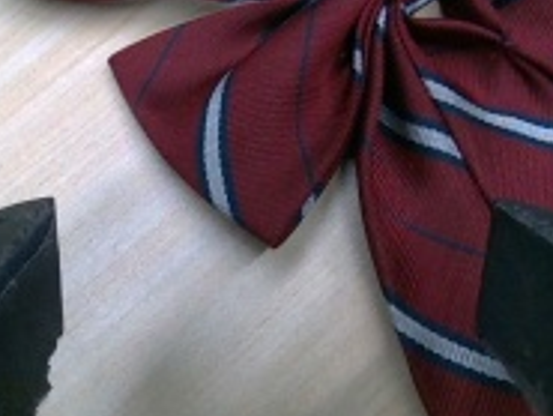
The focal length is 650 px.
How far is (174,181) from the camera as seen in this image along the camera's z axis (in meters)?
0.138

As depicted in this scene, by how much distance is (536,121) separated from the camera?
135mm

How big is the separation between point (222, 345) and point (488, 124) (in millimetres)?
69

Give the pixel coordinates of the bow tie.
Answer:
[479,124]

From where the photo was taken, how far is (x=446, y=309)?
0.410ft

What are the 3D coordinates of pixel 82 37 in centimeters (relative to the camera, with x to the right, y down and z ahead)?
(-4.7, -4.1, 15.1)

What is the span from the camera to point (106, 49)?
0.491 ft

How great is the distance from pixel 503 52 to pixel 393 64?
0.024m

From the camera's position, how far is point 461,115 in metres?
0.135

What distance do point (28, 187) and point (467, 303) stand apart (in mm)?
93

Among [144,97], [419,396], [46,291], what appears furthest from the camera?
[144,97]

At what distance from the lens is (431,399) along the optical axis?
4.72 inches

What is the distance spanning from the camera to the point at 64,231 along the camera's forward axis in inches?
5.29

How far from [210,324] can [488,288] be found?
2.13 inches

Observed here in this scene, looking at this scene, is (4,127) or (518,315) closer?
(518,315)

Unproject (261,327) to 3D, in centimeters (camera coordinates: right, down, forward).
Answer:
(-0.3, 2.3, 12.7)

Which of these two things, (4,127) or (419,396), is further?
(4,127)

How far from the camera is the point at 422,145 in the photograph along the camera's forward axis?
13.3cm
